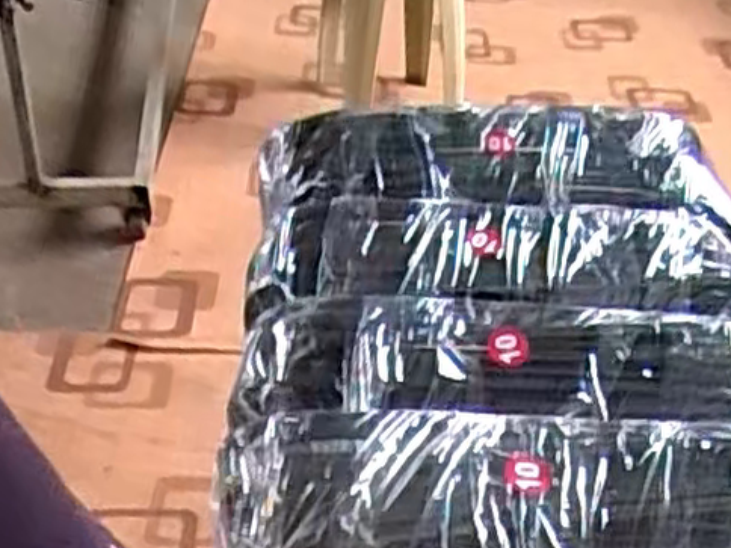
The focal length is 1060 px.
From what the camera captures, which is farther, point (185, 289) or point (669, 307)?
point (185, 289)

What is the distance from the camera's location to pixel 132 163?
215.7 centimetres

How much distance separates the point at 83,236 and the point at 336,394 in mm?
1603

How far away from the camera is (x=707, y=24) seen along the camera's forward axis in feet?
9.049

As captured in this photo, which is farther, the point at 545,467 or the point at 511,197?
the point at 511,197

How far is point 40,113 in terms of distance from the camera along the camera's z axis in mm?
2162

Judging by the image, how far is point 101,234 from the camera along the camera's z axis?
2.147 metres

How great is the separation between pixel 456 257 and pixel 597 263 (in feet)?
0.320

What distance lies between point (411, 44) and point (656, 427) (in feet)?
6.530

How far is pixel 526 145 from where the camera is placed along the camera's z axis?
81.5 centimetres

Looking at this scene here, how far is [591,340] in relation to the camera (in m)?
0.649

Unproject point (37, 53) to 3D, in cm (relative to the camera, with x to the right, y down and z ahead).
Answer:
(-61.6, -41.6, 211.2)

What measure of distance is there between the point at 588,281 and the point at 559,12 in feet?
7.386

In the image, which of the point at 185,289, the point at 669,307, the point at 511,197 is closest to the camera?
the point at 669,307

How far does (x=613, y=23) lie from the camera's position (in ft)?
9.208

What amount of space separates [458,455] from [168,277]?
1.629m

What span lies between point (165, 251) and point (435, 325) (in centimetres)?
162.6

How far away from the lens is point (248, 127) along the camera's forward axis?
2.591m

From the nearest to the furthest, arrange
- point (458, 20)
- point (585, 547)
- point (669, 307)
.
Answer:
point (585, 547) < point (669, 307) < point (458, 20)

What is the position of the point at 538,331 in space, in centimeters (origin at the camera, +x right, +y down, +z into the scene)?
(10.8, 3.6, 65.7)

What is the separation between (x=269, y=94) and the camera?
2598 mm

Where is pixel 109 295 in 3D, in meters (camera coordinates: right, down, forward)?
(-0.492, 0.042, 2.130)

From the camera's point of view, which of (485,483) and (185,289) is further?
(185,289)
